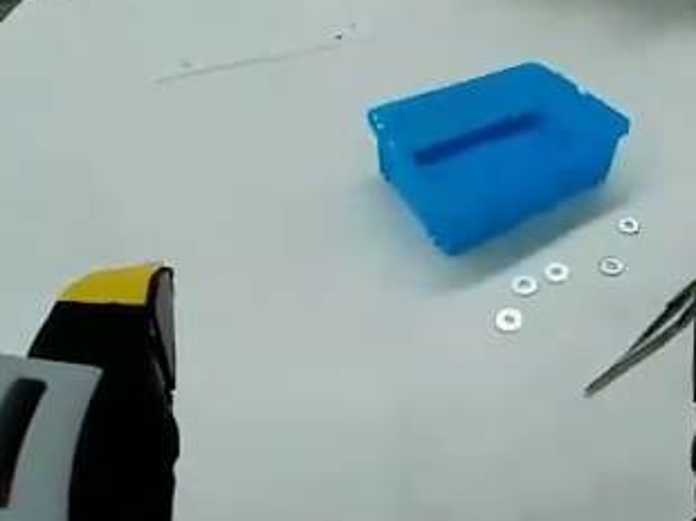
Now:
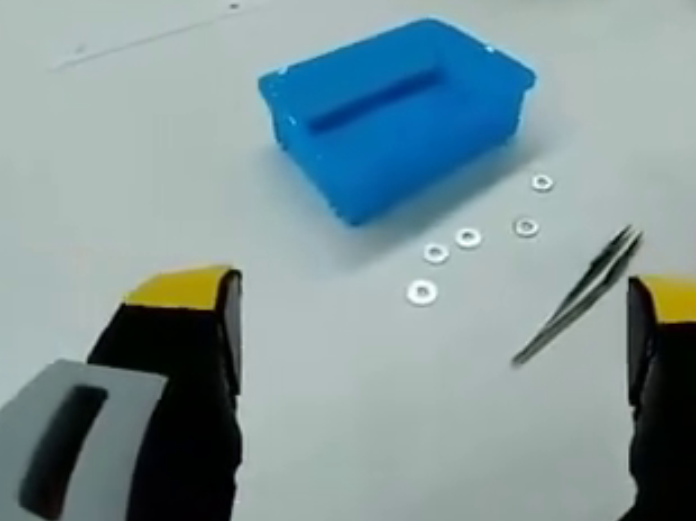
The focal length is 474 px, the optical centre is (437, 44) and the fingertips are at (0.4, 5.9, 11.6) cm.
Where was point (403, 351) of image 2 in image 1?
[488, 375]
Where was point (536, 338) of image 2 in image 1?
[610, 369]
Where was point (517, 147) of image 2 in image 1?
[607, 190]
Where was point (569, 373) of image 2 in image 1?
[639, 404]
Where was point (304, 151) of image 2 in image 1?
[406, 183]
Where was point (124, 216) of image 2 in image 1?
[221, 231]
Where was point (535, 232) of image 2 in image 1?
[619, 271]
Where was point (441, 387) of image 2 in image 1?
[518, 409]
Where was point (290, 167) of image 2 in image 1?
[392, 197]
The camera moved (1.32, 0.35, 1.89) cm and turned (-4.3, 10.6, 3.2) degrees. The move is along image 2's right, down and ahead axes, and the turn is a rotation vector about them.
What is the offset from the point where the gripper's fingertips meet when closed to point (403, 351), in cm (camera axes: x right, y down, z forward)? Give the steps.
Same point in image 1: (488, 375)
Lens distortion: too large to triangulate
Depth ≈ 20.7 cm
Right of the camera ≈ -1.8 cm
Down from the camera ≈ 15.8 cm
From the fingertips = (right, down, depth) - fingertips = (-1.8, 15.8, 20.7) - (0.4, 5.9, 11.6) = (-2.2, 9.9, 9.1) cm
If I closed now, would that point be between the fingertips? no
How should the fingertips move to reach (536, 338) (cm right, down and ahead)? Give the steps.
Same point in image 1: (610, 369)
Lens distortion: too large to triangulate
Depth ≈ 21.5 cm
Right of the camera ≈ 5.3 cm
Down from the camera ≈ 15.8 cm
From the fingertips = (right, down, depth) - fingertips = (5.3, 15.8, 21.5) - (0.4, 5.9, 11.6) = (4.9, 9.9, 9.9) cm
If I closed now, would that point be between the fingertips? no
